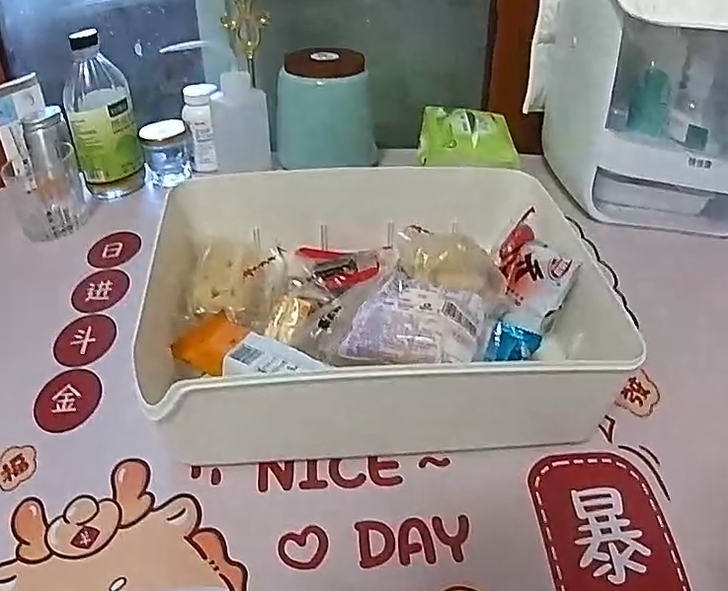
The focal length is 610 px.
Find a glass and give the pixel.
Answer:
[44,198]

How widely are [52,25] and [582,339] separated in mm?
668

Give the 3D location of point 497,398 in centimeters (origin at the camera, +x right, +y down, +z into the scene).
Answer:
(8.0, 5.9, 35.5)

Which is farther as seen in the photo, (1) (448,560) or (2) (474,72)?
(2) (474,72)

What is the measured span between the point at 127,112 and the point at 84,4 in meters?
0.167

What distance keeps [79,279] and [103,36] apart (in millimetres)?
329

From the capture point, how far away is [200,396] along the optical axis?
1.057 feet

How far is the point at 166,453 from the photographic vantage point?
1.255ft

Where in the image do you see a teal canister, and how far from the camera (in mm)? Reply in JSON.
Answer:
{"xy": [328, 110], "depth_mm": 632}

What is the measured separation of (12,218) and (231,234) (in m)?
0.322

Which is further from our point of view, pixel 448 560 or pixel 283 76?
pixel 283 76

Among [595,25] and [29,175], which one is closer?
[595,25]

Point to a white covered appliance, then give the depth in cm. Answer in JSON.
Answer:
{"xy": [662, 100], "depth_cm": 58.5}

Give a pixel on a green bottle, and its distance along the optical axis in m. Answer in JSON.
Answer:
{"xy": [101, 119], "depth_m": 0.600}

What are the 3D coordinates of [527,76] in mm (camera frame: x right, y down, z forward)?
(212, -290, 732)

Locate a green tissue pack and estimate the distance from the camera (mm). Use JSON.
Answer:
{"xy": [469, 137], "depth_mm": 631}

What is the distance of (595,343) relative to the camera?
421 millimetres

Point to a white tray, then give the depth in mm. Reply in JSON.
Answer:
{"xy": [385, 406], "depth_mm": 349}

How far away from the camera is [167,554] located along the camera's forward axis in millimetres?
322

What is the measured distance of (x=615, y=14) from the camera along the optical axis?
0.501m

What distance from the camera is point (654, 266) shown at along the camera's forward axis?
598mm

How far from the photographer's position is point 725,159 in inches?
22.88

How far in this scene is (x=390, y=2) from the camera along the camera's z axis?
2.253 feet
